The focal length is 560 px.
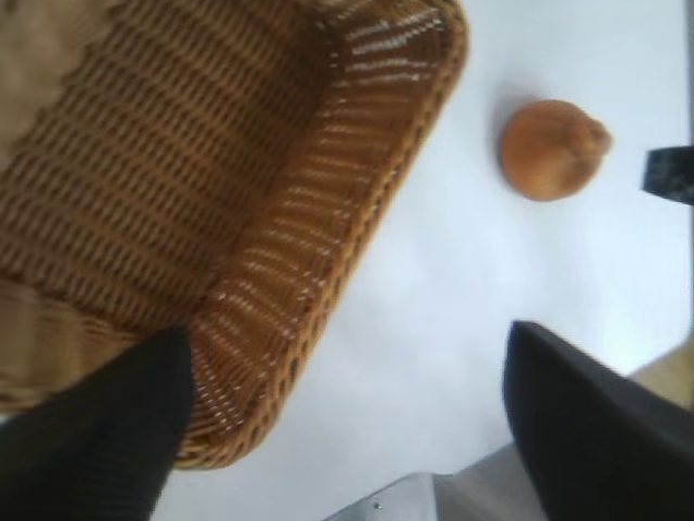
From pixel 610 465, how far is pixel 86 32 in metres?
0.300

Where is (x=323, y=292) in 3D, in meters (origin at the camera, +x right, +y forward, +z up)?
(-0.012, 0.290, -0.016)

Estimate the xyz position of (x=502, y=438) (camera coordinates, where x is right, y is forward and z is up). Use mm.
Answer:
(152, 556, -174)

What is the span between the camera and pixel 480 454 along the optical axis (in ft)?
1.780

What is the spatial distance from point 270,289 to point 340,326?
124mm

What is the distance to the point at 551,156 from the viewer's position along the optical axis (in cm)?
48.7

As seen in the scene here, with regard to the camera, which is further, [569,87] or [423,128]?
[569,87]

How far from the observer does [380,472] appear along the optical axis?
0.477 meters

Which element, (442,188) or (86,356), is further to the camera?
(442,188)

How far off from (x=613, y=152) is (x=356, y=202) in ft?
1.304

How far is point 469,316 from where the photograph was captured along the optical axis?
0.506m

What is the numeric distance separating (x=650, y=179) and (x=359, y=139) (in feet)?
0.558

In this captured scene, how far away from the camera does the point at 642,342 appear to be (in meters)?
0.666

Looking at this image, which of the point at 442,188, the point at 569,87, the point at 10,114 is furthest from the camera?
the point at 569,87

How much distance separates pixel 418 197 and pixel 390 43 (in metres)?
0.140

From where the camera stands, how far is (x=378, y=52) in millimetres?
352

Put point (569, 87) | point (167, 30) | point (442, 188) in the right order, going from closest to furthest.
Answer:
point (167, 30)
point (442, 188)
point (569, 87)

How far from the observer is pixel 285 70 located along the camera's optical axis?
1.132 ft

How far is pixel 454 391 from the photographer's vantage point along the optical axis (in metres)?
0.510

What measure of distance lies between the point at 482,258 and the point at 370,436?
18.2cm

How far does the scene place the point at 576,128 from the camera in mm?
484

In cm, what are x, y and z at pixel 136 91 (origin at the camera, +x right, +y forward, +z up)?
(-11.3, 30.5, 9.1)
